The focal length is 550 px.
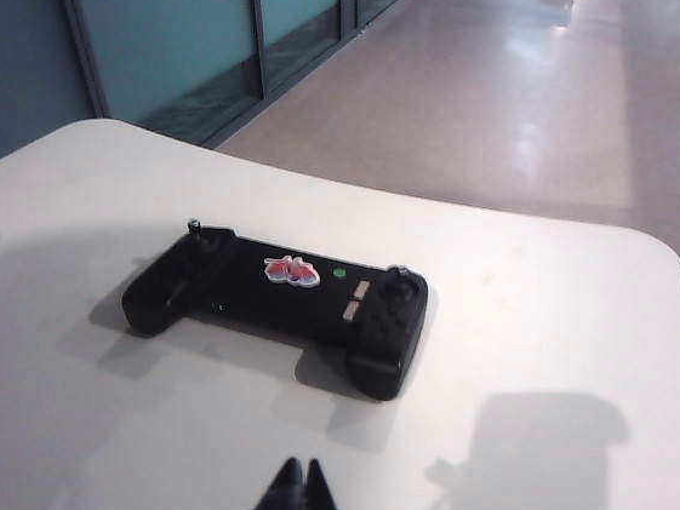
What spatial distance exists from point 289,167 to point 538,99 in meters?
1.35

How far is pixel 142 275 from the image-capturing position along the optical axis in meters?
0.43

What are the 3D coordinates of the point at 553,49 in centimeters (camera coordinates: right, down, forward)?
(127.5, -123.2, 327.6)

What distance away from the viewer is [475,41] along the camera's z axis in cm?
338.4

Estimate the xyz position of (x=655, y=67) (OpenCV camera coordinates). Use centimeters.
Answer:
(175.0, -104.4, 303.0)

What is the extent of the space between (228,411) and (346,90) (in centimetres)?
258.2

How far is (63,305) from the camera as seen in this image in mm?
456

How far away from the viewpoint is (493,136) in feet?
7.75

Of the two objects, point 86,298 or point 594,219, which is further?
point 594,219

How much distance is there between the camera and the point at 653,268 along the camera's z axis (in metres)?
0.49

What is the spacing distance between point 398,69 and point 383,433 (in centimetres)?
290.6

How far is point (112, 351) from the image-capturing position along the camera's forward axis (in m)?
0.42

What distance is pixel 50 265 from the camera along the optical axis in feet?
1.63

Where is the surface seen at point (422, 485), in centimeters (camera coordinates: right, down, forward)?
(4.9, 13.8, 33.1)

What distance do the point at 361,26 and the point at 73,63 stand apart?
2421 mm

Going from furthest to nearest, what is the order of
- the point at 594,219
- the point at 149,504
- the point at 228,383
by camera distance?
the point at 594,219
the point at 228,383
the point at 149,504

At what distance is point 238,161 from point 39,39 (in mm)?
1090

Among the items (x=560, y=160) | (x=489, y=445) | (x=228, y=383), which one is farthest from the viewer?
(x=560, y=160)

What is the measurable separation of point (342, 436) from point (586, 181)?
1973mm

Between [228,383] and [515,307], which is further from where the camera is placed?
[515,307]

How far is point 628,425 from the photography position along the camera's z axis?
0.36 metres

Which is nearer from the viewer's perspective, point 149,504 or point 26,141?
point 149,504

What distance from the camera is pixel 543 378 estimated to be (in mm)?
393
